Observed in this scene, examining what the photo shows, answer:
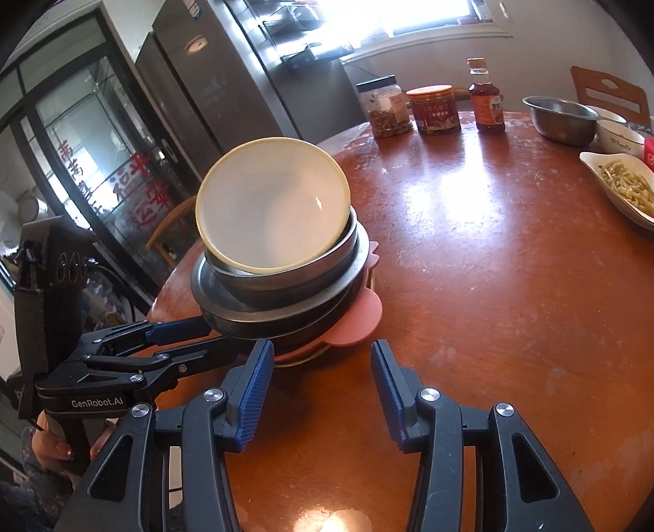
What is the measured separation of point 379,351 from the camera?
4.14 inches

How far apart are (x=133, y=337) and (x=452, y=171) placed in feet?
1.344

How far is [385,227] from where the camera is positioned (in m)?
0.276

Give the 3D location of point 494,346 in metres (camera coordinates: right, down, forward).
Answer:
(0.111, 0.052, 0.138)

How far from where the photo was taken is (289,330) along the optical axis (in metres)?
0.151

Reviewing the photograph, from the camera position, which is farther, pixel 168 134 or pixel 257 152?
pixel 168 134

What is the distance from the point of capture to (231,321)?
149 mm

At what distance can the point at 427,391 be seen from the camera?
0.076m

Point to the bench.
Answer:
(475, 192)

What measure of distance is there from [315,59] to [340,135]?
0.445 metres

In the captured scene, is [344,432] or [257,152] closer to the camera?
[344,432]

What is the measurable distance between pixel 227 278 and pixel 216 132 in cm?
123.8

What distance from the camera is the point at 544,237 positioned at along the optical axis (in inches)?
6.87

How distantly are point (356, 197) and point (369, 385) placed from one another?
0.264 m

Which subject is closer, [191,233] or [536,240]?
[536,240]

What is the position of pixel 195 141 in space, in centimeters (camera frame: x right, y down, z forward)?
(-76.1, -73.3, 123.7)

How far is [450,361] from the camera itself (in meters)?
0.146

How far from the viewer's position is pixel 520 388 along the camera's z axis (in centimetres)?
10.9
